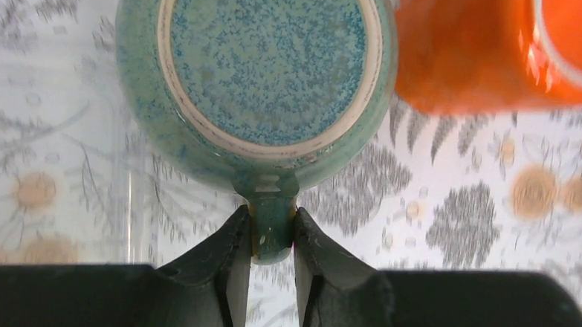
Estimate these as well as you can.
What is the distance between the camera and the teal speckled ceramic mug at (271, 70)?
100 millimetres.
